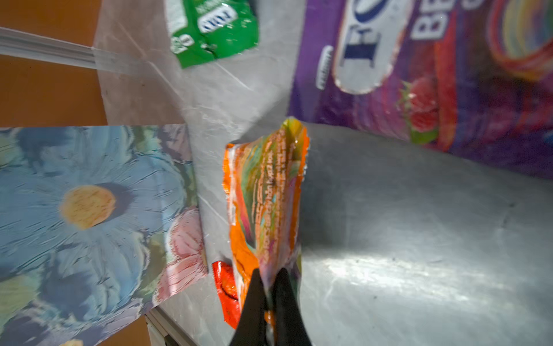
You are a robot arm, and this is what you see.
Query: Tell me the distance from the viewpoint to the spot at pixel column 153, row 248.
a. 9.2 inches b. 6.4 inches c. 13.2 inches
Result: a
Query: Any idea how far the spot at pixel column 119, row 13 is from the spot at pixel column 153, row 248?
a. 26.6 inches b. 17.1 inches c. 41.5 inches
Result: b
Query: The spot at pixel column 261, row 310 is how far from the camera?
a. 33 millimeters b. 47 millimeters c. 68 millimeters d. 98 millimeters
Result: c
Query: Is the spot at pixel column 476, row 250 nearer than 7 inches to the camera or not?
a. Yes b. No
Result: a
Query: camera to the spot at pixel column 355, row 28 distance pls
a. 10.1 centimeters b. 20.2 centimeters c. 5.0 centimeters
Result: a
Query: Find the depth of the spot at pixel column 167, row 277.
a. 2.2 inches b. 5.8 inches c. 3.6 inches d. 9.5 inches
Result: d
